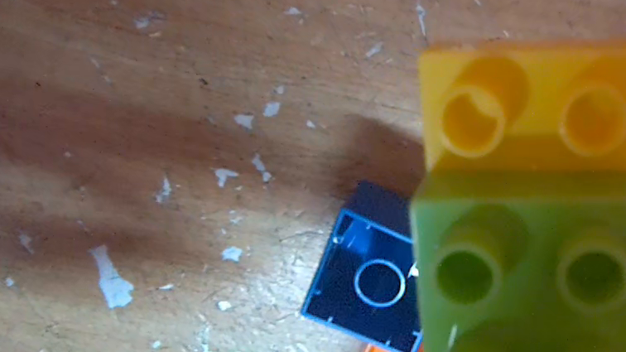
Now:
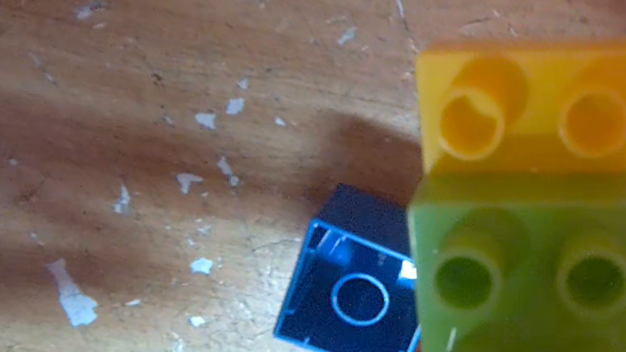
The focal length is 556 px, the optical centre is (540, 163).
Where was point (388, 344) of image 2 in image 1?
[403, 325]
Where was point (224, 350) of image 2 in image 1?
[248, 334]
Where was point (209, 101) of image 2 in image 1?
[249, 104]
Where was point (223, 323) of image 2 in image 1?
[248, 308]
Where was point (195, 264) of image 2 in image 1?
[225, 252]
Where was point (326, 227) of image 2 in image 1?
[353, 216]
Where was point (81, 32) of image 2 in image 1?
[138, 40]
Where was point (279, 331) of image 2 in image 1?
[306, 311]
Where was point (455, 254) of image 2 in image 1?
moved
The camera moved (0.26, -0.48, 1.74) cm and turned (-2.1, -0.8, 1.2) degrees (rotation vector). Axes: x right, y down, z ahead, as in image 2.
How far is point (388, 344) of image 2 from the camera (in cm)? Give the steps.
Same point in image 1: (403, 325)
Lens distortion: small, but non-square pixels can throw off triangulation
Estimated depth ≈ 13.5 cm
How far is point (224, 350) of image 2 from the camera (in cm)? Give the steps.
Same point in image 1: (248, 334)
Lens distortion: small, but non-square pixels can throw off triangulation
Estimated depth ≈ 16.0 cm
